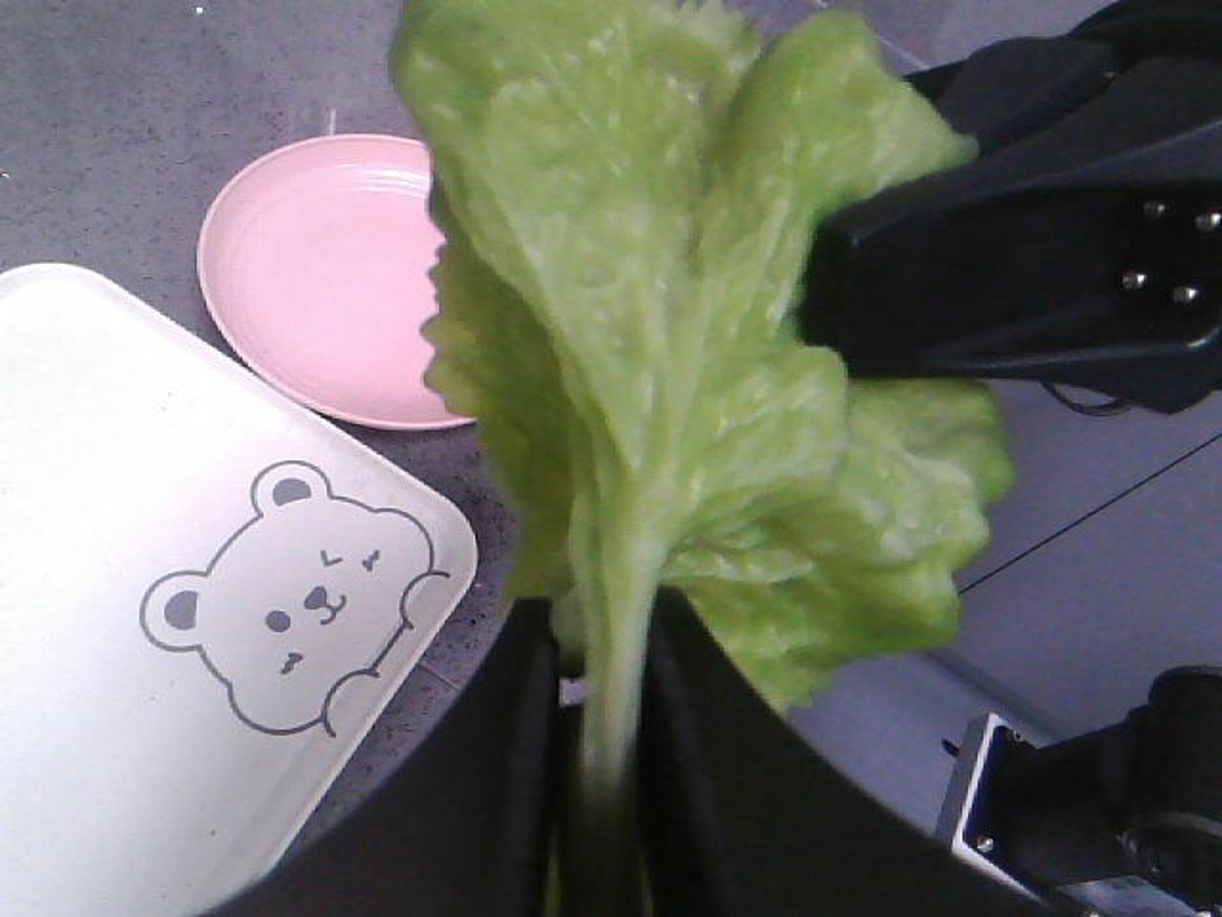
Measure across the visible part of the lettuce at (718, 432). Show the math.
Actual span ≈ 8.0 cm
Edges: (488, 460), (992, 400)
Span in pixels = √((992 - 488)² + (460 - 400)²) = 508 px
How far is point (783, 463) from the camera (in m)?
0.11
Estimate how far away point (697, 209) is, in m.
0.12
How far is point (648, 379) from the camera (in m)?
0.11
